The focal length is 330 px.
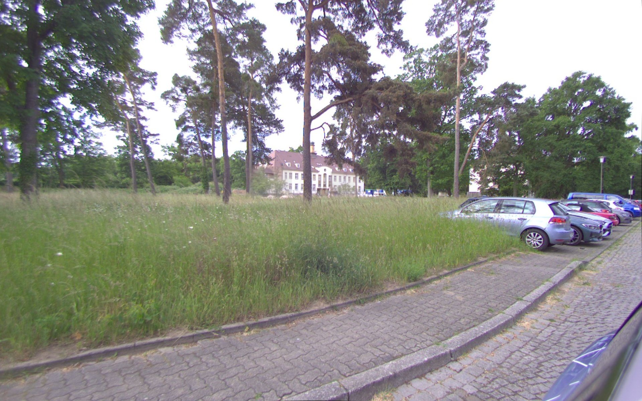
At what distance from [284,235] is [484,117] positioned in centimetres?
5815

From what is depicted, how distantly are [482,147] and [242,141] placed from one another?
40.5 meters

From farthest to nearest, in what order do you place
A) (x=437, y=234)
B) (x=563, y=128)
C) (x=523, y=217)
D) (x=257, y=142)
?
(x=563, y=128) → (x=257, y=142) → (x=523, y=217) → (x=437, y=234)

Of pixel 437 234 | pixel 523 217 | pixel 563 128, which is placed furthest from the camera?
pixel 563 128

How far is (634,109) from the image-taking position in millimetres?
63399

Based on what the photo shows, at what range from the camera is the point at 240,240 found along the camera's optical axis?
177 inches

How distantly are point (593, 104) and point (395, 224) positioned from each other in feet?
265

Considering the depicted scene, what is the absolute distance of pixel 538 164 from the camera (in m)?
61.6

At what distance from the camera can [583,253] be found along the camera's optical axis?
9007 millimetres

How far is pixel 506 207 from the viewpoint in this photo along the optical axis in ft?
30.5

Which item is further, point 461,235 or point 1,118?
point 1,118

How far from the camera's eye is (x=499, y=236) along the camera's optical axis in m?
8.44

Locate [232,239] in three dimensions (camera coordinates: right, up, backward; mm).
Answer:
(-1269, -619, -5011)

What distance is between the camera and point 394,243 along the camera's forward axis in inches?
235

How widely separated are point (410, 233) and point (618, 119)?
279 feet

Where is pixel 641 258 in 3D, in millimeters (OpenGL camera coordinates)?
(8184, -1491, -8366)

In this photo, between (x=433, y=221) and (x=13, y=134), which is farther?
(x=13, y=134)

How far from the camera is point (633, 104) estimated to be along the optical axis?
208 ft

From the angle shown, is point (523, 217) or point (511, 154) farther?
point (511, 154)

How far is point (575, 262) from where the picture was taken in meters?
7.09

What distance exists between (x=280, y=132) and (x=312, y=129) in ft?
126

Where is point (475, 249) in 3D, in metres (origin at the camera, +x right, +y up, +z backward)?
(3.37, -1.08, -7.02)

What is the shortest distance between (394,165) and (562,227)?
7.14m
